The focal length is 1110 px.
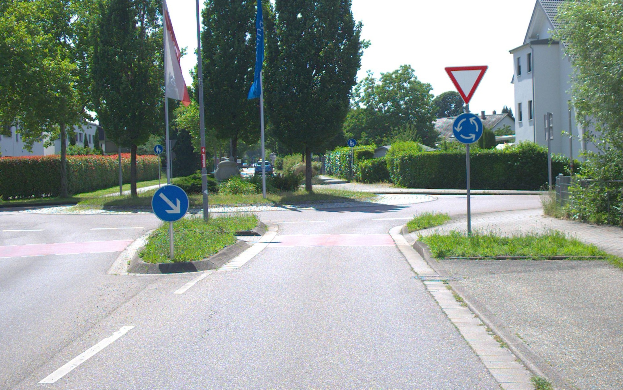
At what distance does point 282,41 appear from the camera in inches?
1672

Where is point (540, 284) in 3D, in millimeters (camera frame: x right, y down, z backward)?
(3036, 1220, -14633)

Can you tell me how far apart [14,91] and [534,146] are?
26.8 metres

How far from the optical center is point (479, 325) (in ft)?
36.9

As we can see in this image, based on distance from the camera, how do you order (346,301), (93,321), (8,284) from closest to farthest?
(93,321) → (346,301) → (8,284)

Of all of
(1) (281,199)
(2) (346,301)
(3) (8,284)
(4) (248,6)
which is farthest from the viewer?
(4) (248,6)

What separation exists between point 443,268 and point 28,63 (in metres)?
37.4

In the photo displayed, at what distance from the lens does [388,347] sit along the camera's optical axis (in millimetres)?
9761

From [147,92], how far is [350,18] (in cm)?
837

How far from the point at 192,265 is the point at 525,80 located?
55361mm

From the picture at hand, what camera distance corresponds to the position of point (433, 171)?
201 feet

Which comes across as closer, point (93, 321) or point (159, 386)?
point (159, 386)

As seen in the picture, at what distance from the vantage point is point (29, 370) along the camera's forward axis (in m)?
8.69

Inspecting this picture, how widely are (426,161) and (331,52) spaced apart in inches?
833

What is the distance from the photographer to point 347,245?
22688 millimetres

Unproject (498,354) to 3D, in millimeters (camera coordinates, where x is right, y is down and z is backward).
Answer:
(1614, 1384, -9504)

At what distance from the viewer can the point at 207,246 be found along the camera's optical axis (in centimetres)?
1845

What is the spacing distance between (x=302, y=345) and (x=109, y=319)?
2.72m

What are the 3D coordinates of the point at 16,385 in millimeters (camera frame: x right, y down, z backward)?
(-2149, 1411, -8148)

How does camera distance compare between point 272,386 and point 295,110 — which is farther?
point 295,110

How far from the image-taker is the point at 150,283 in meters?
15.2

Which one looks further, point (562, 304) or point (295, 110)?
point (295, 110)

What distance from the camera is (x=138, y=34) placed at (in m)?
43.0
